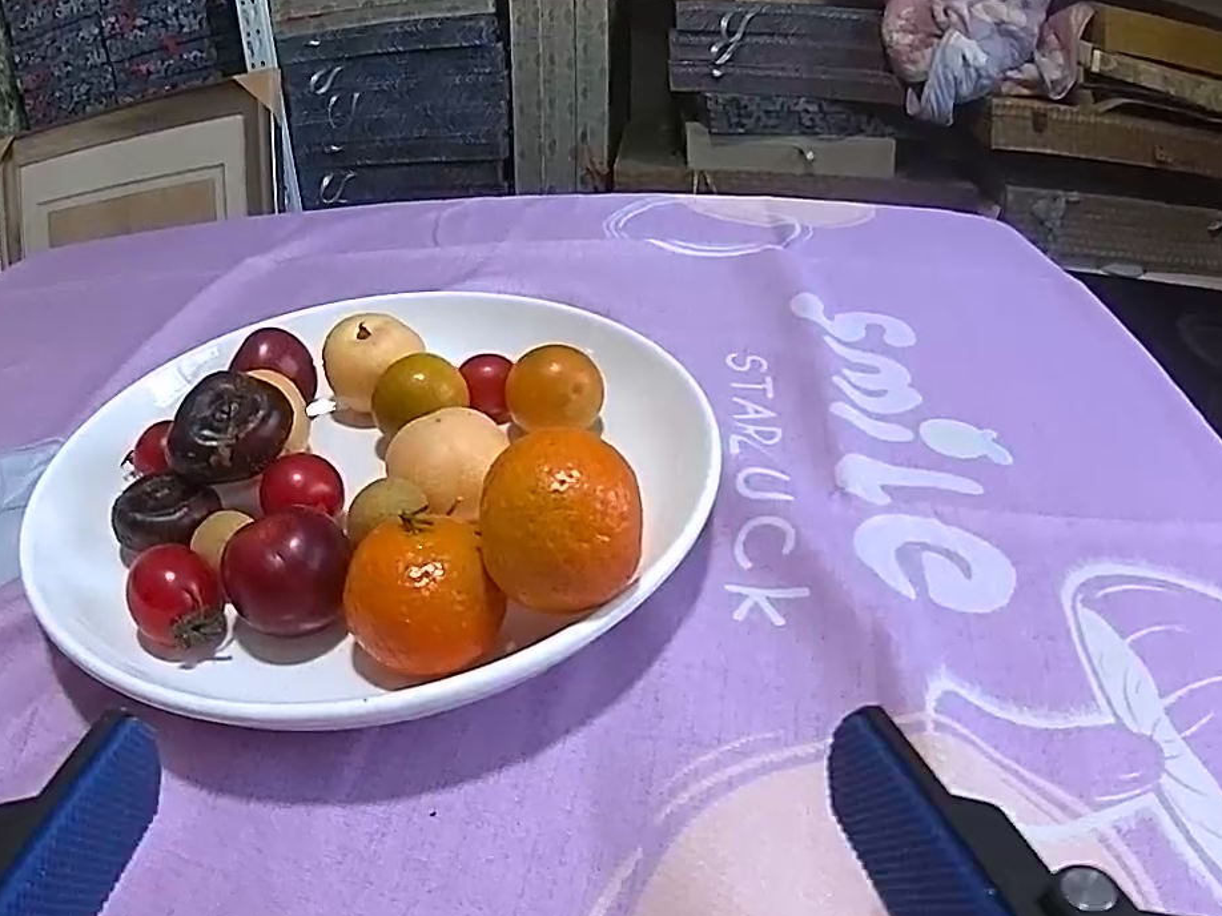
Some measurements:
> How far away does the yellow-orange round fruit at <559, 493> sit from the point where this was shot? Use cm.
20.2
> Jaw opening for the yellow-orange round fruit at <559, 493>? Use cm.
4.1
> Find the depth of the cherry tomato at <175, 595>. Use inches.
9.3
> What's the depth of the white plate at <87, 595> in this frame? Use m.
0.258
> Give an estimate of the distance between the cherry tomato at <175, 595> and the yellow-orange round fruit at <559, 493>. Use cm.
12.3
